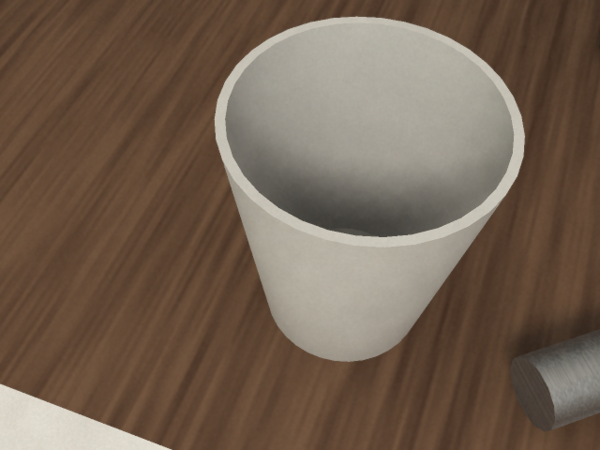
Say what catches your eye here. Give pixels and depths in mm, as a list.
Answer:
- cup (363, 170): 267 mm

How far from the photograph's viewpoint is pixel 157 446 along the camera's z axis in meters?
0.24

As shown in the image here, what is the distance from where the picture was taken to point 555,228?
0.30 m

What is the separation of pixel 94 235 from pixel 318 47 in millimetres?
130

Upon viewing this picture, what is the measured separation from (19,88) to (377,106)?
0.628 feet

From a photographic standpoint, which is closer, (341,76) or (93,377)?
(341,76)

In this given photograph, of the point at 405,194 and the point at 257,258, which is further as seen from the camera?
the point at 405,194

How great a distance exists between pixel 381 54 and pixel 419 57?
13 millimetres

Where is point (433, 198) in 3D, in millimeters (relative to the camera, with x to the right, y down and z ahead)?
(48, -10, 253)

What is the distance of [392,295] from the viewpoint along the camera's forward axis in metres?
0.20

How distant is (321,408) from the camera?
253 mm

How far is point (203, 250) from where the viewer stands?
290 mm

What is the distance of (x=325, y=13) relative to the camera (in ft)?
1.24

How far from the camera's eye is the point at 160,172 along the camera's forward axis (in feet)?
1.03

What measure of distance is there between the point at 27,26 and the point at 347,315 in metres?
0.25

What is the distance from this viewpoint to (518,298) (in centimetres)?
28.0

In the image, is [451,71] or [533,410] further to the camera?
[533,410]

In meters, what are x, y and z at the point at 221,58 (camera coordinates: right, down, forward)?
(-0.040, -0.085, 0.355)
